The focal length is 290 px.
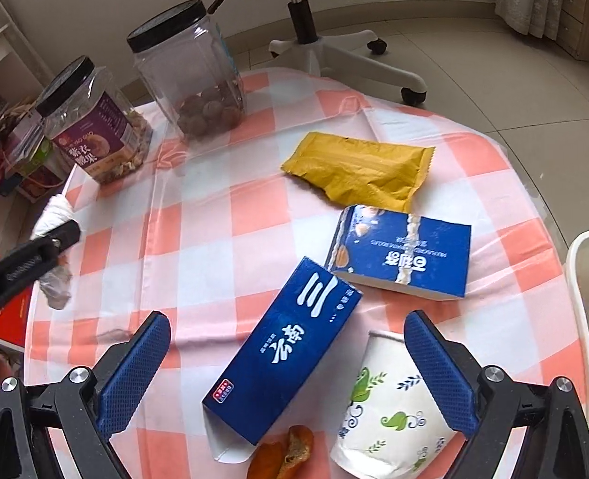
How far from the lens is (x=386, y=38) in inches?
32.65

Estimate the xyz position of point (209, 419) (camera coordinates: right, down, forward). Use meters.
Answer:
(-0.047, 0.101, 0.135)

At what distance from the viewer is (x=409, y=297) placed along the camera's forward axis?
0.19 metres

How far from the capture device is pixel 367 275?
0.19 meters

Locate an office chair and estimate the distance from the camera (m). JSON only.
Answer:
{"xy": [313, 45], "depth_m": 0.581}

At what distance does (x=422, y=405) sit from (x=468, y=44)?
3.823 ft

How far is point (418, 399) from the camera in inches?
4.73

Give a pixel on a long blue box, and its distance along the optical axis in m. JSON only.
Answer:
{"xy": [284, 364], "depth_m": 0.139}

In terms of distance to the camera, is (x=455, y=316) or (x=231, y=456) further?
(x=455, y=316)

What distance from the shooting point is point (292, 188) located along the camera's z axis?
0.859 feet

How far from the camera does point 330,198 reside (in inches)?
9.49

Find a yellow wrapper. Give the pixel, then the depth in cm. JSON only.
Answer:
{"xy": [360, 167], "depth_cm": 23.0}

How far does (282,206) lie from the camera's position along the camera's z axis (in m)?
0.26

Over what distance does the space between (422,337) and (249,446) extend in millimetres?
120

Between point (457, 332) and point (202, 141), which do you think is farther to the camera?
point (202, 141)

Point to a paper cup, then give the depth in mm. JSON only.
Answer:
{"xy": [387, 420], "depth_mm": 121}

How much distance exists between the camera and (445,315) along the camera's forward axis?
17.9cm

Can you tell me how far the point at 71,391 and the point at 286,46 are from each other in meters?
0.92

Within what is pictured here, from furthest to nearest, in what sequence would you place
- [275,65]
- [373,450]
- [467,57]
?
1. [467,57]
2. [275,65]
3. [373,450]

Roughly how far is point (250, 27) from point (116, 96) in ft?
3.01

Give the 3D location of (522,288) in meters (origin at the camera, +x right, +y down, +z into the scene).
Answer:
(0.175, 0.038, 0.169)
